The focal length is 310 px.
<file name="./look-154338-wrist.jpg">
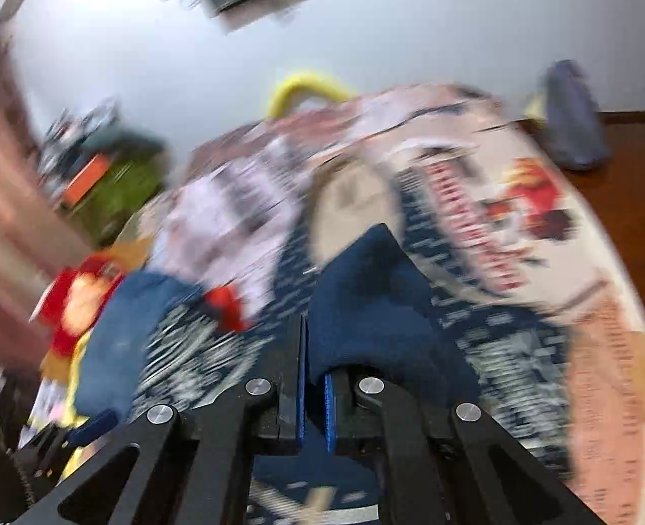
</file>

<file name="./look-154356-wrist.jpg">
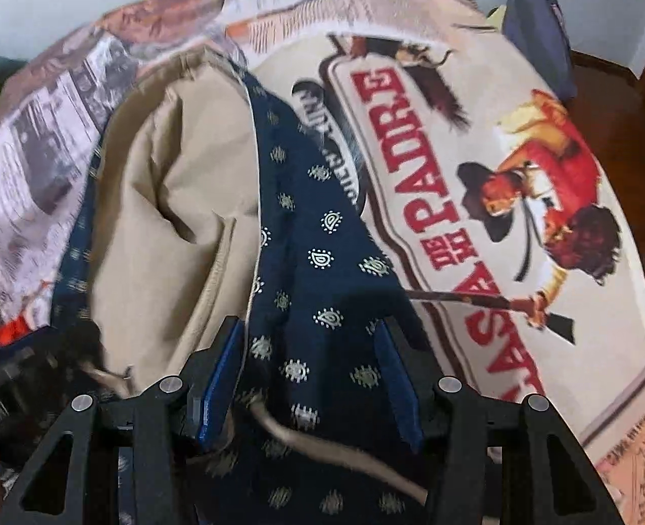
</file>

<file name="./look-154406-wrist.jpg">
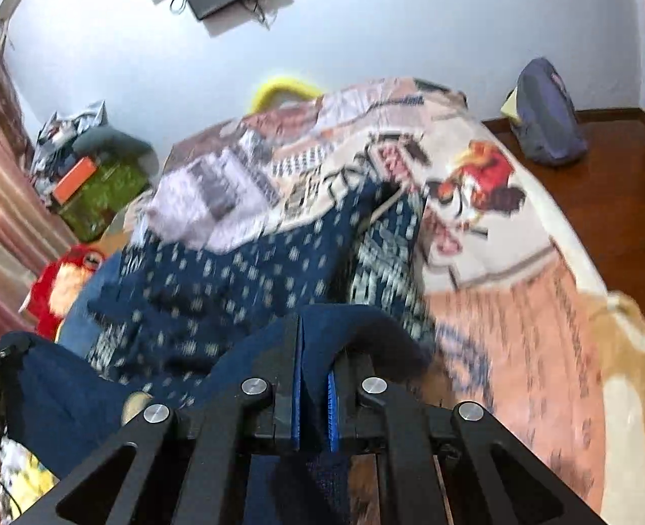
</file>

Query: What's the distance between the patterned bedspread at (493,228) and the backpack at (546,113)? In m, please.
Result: 1.056
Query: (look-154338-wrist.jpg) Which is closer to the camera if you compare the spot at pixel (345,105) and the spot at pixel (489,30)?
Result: spot at pixel (345,105)
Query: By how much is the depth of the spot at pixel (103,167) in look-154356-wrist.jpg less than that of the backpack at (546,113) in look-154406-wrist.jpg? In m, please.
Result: 0.747
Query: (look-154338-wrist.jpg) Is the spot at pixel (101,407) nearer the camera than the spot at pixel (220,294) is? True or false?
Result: true
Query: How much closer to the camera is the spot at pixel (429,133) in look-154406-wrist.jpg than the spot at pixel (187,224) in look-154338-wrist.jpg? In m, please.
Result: 0.079
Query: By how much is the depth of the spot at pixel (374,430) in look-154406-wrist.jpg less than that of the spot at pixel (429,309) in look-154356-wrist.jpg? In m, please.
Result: 0.086
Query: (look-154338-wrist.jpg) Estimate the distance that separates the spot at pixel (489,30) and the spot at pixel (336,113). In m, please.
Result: 0.945
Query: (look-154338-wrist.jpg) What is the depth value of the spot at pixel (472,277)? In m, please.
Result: 0.316
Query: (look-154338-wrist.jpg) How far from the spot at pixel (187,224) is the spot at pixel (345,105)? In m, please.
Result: 0.444
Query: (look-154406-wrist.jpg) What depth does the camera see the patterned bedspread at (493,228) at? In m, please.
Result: 0.372
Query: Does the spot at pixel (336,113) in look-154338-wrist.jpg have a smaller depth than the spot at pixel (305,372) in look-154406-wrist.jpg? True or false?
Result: false
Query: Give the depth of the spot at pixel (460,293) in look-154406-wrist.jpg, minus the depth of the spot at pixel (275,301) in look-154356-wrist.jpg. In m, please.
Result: 0.188
